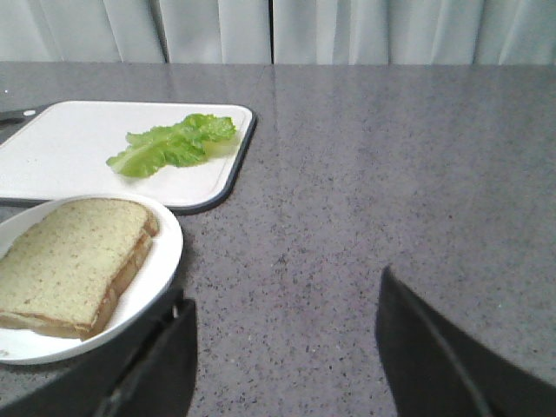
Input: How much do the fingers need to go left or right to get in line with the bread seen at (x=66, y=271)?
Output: 16.6 centimeters left
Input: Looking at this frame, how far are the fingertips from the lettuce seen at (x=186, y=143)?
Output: ~40.4 centimeters
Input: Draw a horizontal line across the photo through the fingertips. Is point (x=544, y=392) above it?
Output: no
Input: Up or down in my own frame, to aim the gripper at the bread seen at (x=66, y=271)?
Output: down
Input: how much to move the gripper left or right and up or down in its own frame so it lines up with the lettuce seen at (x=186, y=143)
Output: 10.9 centimeters left and 4.3 centimeters down
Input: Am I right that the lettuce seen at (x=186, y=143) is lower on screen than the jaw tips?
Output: no
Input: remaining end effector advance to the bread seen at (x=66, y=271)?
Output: ~19.4 centimeters
